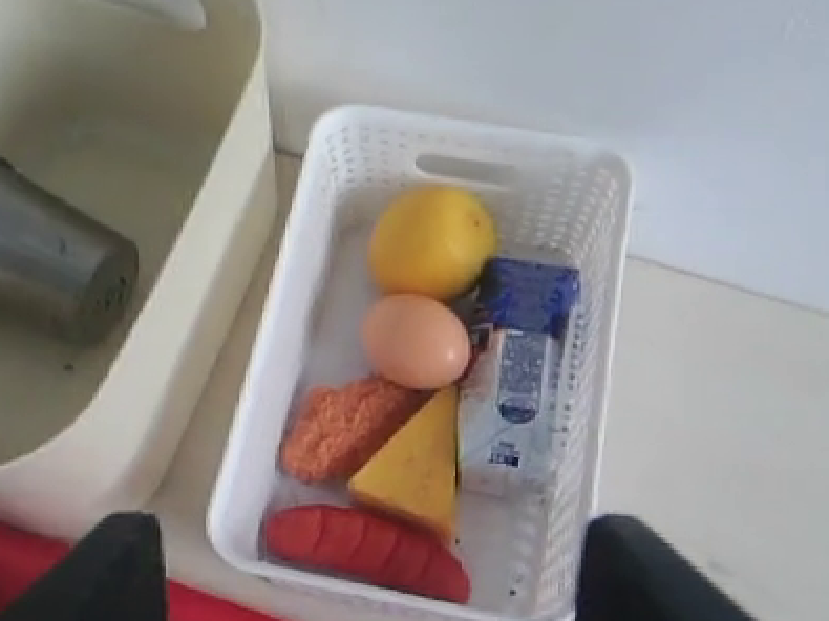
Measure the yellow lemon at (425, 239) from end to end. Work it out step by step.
True span ≈ 5.9 cm
Edges: (373, 233), (493, 249)
Apparent span = √((493 − 373)² + (249 − 233)²) = 121 px
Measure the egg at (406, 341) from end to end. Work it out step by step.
True span ≈ 5.0 cm
Edges: (364, 341), (469, 341)
Apparent span = 469 − 364 = 105 px
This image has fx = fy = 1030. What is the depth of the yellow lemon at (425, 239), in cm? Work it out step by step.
Distance from the camera = focal length × true span / apparent span = 1030 × 5.9 / 121 = 50.2 cm
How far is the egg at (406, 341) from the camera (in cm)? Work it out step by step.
Distance from the camera = focal length × true span / apparent span = 1030 × 5.0 / 105 = 49.0 cm
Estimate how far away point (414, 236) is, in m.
0.489
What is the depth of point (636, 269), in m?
0.539
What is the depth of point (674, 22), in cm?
38.5
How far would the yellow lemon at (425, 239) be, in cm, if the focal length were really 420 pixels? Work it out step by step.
Distance from the camera = focal length × true span / apparent span = 420 × 5.9 / 121 = 20.5 cm
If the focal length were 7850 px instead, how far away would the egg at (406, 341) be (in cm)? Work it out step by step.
Distance from the camera = focal length × true span / apparent span = 7850 × 5.0 / 105 = 373.8 cm
